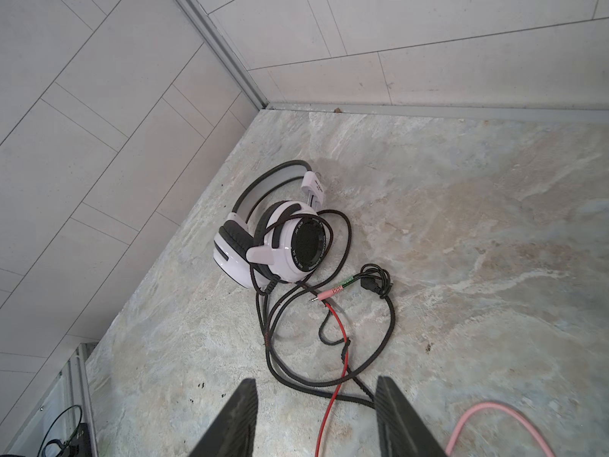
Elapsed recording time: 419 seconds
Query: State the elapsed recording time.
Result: 419 seconds
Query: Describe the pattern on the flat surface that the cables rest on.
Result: Marbled, stone-like veining
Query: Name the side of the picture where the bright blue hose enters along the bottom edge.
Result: It's pink, not blue; right side
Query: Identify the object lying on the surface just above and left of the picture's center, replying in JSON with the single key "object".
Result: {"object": "headphones"}
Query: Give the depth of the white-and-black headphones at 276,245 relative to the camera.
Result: 30.0 centimeters
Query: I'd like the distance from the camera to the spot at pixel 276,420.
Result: 29.2 centimeters
